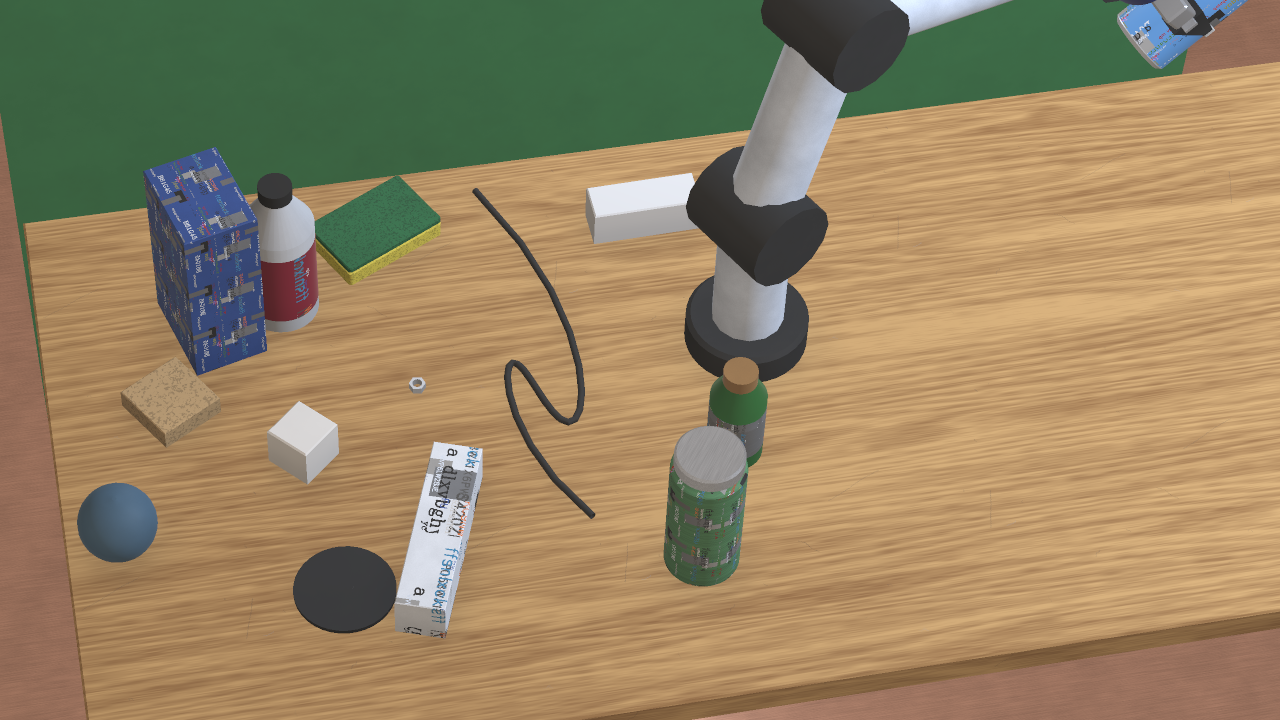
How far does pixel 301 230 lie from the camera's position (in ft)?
9.821

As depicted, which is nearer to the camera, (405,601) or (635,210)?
(405,601)

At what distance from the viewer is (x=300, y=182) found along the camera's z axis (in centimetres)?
354.7

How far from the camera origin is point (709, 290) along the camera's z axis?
307.8 centimetres

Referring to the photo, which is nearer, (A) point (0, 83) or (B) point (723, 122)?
(A) point (0, 83)

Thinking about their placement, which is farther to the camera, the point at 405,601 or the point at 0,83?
the point at 0,83

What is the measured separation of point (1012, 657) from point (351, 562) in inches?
22.03

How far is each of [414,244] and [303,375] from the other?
0.569ft

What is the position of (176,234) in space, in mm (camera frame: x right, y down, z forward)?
(-390, -106, 2916)

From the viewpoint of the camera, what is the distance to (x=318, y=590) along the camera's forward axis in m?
2.897

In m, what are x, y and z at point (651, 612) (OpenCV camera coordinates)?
(0.010, 0.211, 2.900)

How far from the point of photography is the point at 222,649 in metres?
2.861

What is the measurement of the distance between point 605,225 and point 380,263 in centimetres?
20.6

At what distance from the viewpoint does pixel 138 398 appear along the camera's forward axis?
9.830 ft

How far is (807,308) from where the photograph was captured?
307.4 cm

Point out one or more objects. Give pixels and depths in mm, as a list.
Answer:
- ball (117,522): 2864 mm

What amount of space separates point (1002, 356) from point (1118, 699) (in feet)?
3.129

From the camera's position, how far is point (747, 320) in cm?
302.1
